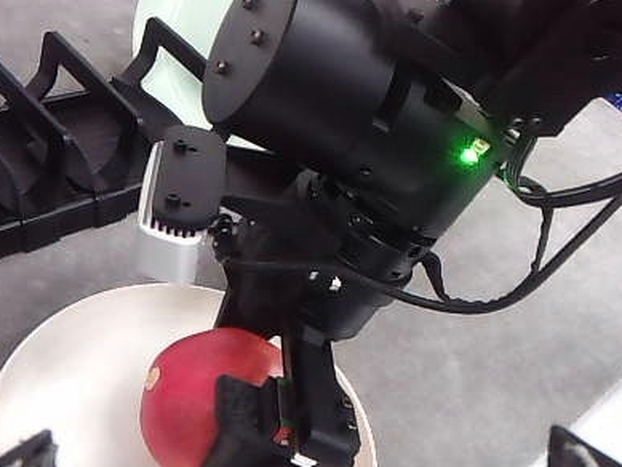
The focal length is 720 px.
estimated 3D distance, the surface at (406,90) to the surface at (514,379) = 0.33 metres
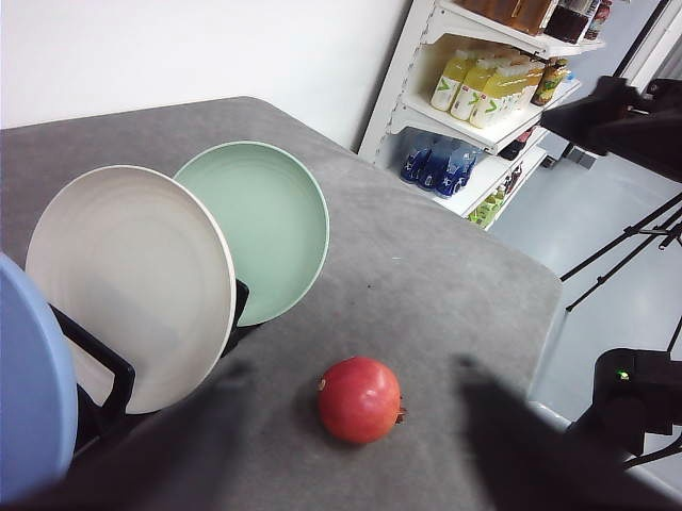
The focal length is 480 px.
estimated 3D distance, the surface at (358,281) to the surface at (57,207) = 0.39 metres
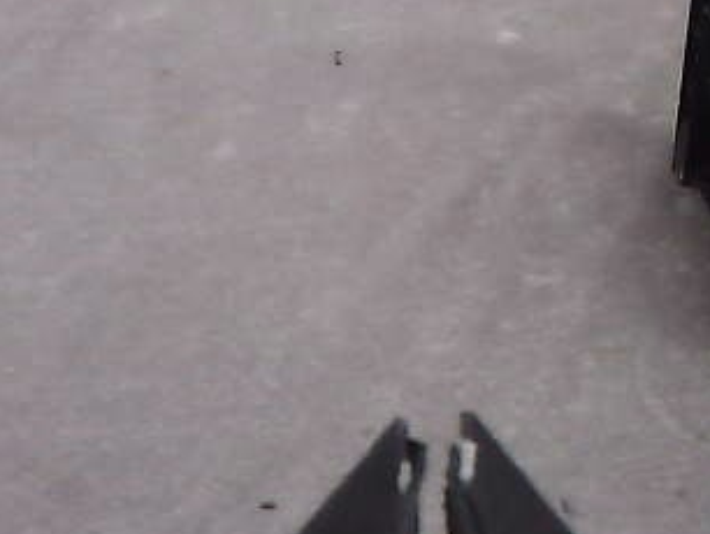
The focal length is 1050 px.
estimated 3D distance, the surface at (8,400) to the surface at (685,300) = 0.20 metres
